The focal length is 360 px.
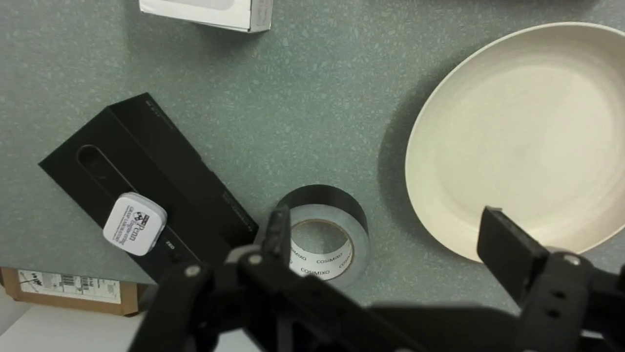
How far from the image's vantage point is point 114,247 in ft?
1.570

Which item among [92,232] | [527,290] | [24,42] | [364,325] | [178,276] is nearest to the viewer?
[364,325]

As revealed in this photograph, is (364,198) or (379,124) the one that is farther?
(364,198)

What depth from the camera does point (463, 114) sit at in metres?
0.375

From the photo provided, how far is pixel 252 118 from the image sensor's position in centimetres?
39.5

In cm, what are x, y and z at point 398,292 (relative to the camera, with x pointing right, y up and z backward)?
(11.1, -15.2, -47.7)

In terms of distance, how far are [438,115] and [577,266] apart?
10.97 inches

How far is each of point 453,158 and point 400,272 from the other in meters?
0.166

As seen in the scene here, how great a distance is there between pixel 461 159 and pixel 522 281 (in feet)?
0.936

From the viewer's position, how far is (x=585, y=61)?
0.342 metres

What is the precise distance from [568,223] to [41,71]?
0.612 meters

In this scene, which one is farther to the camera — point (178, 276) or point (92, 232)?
point (92, 232)

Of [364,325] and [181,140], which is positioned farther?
[181,140]

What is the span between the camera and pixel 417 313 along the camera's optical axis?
0.094 meters

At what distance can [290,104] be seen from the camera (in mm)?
386

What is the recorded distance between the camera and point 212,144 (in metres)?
0.410

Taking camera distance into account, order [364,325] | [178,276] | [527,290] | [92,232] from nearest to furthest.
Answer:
[364,325] < [178,276] < [527,290] < [92,232]

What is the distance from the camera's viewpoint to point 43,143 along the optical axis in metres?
0.425

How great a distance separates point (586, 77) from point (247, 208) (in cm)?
38.5

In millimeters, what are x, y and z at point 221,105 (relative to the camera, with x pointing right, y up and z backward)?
(-102, 79, -392)

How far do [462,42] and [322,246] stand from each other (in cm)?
27.7

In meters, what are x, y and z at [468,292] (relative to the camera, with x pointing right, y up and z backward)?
(0.200, -0.149, -0.468)

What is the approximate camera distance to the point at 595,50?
12.98 inches
